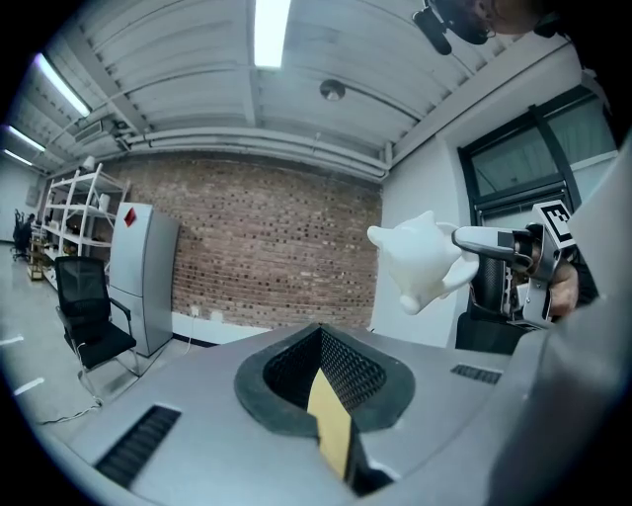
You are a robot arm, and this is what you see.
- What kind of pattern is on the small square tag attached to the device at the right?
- Black and white blocky pattern
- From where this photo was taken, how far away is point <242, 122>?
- About 1.37 meters.
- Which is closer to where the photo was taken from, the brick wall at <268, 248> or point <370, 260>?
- That's the brick wall at <268, 248>.
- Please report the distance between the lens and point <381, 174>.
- About 1.69 meters.
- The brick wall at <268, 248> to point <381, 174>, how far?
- Around 1.66 meters.
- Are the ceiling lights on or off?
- On
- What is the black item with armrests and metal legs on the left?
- A chair
